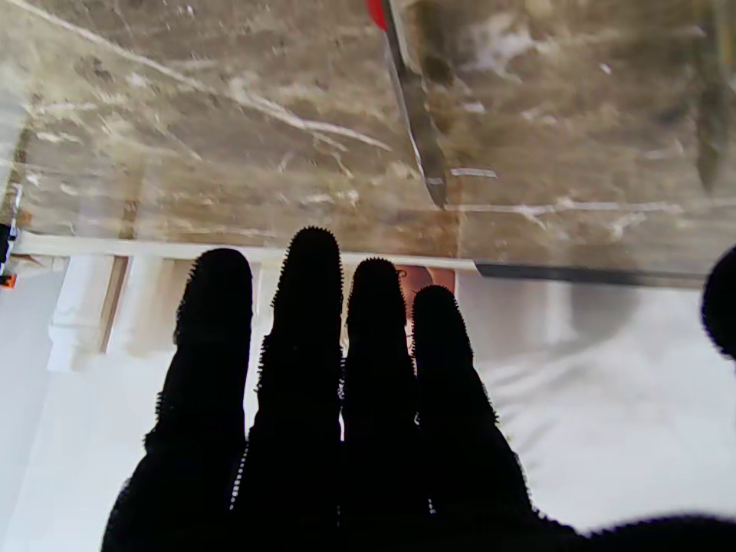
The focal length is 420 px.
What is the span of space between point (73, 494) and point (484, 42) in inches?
28.52

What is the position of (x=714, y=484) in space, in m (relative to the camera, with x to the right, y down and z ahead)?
(0.390, 0.235, 0.451)

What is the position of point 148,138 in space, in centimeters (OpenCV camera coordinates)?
(-12.5, -7.9, 24.3)

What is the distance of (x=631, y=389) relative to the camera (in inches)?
19.30

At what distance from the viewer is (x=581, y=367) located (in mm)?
504

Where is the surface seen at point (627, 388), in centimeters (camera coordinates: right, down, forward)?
(31.3, 13.5, 49.1)

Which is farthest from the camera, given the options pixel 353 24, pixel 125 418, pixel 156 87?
pixel 125 418

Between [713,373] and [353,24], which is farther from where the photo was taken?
[713,373]

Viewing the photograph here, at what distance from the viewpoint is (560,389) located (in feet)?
1.65

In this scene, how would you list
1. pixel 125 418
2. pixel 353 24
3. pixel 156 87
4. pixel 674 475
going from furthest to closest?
pixel 125 418 > pixel 674 475 > pixel 156 87 > pixel 353 24

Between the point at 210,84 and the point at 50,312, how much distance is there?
64.4cm

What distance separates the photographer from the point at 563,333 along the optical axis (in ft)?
1.69

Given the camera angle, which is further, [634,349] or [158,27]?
[634,349]

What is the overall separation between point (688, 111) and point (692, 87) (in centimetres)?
1.8

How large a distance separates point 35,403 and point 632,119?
0.79 meters

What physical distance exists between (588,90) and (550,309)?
411 mm

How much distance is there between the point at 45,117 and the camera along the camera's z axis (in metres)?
0.23

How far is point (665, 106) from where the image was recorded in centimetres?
16.1

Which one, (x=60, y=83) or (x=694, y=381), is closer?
(x=60, y=83)

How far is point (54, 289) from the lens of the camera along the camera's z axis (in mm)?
663

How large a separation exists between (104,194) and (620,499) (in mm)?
615

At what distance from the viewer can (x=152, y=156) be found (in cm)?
26.9

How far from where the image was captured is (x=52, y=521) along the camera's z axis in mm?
577
